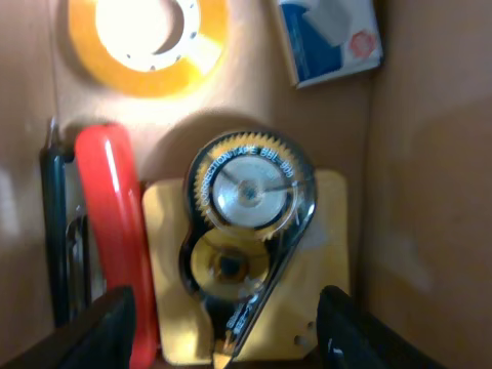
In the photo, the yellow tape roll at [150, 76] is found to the left of the gripper.
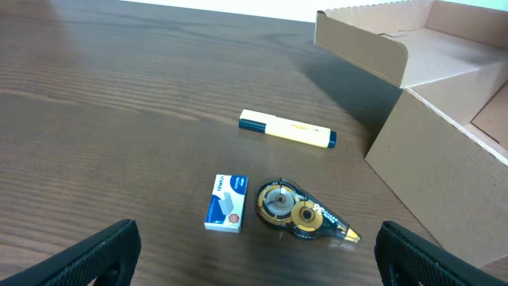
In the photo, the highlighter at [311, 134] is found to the right of the gripper.
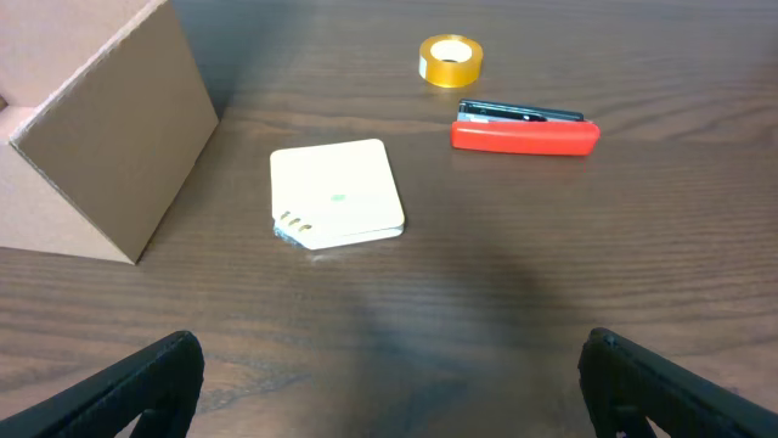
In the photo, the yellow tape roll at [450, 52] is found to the right of the gripper.
